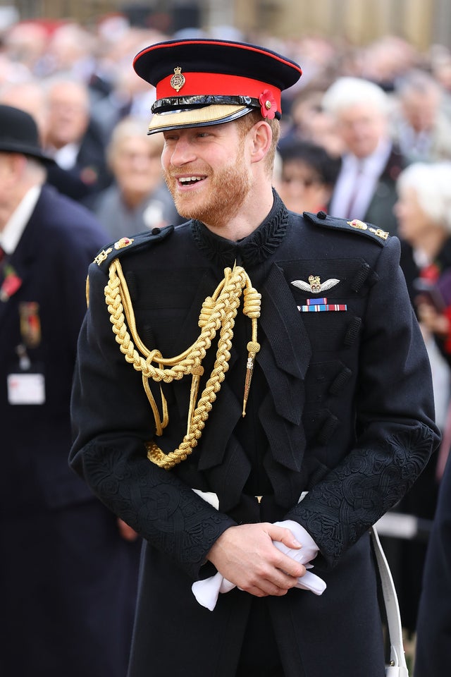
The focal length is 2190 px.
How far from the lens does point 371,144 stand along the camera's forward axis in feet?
46.2

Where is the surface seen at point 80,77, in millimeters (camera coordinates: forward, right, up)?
(27187, -1798, 3242)

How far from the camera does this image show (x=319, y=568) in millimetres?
4961

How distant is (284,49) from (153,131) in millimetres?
38662

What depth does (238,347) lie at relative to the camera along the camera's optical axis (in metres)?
5.18

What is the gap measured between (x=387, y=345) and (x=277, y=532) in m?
0.55

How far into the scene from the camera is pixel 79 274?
7.85 metres

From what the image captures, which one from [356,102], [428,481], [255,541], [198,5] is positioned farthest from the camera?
[198,5]

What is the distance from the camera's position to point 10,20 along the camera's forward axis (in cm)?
4987

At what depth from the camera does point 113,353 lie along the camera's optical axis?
16.9ft

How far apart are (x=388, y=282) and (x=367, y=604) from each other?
0.77 metres

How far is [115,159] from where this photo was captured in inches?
539

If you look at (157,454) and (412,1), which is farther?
(412,1)

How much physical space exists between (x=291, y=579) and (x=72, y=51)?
2558 cm

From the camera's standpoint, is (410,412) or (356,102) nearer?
(410,412)

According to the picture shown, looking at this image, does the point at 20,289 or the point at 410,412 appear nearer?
the point at 410,412

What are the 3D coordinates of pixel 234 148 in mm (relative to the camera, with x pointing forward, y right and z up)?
(4930, 20, 428)

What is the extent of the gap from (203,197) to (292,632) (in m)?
1.01

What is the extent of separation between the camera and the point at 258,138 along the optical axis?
16.6 feet

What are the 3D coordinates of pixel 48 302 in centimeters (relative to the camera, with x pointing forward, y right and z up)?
(786, -63, 13)

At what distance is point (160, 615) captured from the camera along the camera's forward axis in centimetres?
524

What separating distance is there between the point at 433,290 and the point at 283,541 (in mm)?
5106

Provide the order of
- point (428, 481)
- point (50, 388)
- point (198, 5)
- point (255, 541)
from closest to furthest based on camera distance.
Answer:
point (255, 541)
point (50, 388)
point (428, 481)
point (198, 5)
